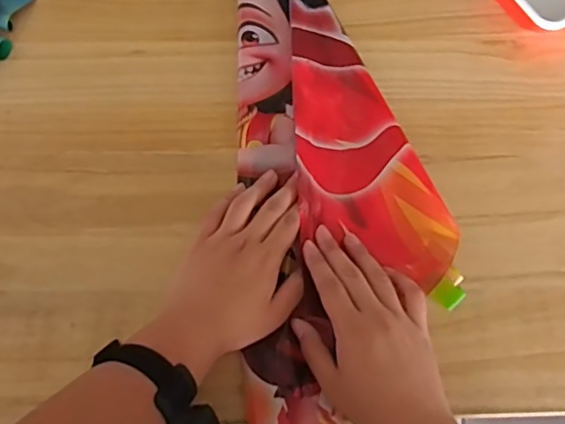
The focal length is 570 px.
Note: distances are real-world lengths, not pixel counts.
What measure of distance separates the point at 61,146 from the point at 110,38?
0.133 meters

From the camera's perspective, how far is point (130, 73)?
0.601 m

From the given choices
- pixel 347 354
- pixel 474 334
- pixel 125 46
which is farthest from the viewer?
pixel 125 46

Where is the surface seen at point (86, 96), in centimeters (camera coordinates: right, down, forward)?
(-20.7, -12.3, 59.2)

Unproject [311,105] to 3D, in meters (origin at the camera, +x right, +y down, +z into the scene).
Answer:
(0.029, -0.110, 0.579)

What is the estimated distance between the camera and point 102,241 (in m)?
0.553

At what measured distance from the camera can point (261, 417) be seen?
1.618ft

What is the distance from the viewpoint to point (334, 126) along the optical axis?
22.65 inches

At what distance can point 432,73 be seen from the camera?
2.016 ft

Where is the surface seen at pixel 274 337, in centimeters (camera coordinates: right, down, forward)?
(-0.8, 11.1, 53.1)

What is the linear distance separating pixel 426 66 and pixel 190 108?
0.258m

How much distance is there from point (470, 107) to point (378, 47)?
0.116 metres

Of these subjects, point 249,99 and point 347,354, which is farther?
point 249,99

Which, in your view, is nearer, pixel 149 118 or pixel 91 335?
pixel 91 335

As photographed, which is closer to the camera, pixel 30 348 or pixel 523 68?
pixel 30 348

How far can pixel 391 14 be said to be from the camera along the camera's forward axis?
62.7 centimetres

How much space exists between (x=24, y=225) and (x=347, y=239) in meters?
0.312

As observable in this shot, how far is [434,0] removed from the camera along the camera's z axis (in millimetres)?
639

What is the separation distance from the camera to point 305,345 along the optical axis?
506 mm

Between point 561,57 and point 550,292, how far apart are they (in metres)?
0.265

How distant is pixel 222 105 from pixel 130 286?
20.1cm

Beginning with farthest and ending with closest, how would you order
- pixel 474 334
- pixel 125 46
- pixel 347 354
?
1. pixel 125 46
2. pixel 474 334
3. pixel 347 354

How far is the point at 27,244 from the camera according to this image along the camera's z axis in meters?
0.552
